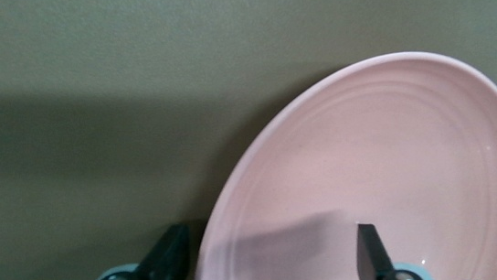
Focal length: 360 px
<question>Say whether the arm needs to shift left or right to align with the pink plate near (407, 145).
[A] left
[B] right</question>
<answer>B</answer>
<question>From the tips of the fingers, how far forward along the approach axis is the pink plate near (407, 145)?
[A] 0.032 metres
[B] 0.017 metres</question>
<answer>A</answer>
<question>Find how much the pink plate near (407, 145) is above or below the end effector axis, per the wrist camera.
[A] up 0.037 metres
[B] down 0.037 metres</question>
<answer>A</answer>
